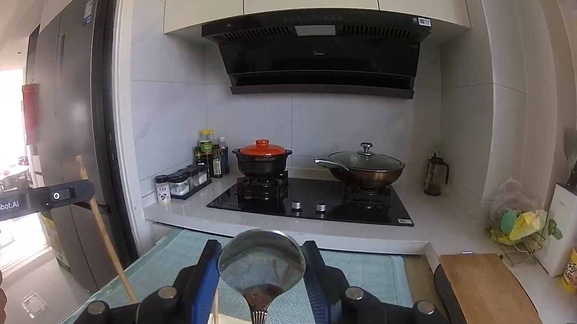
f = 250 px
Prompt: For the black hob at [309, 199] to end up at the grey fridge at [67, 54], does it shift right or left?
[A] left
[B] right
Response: A

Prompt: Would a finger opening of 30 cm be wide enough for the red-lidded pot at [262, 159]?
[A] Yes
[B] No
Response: A

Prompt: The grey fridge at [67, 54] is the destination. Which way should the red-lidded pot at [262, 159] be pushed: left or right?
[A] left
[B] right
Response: A

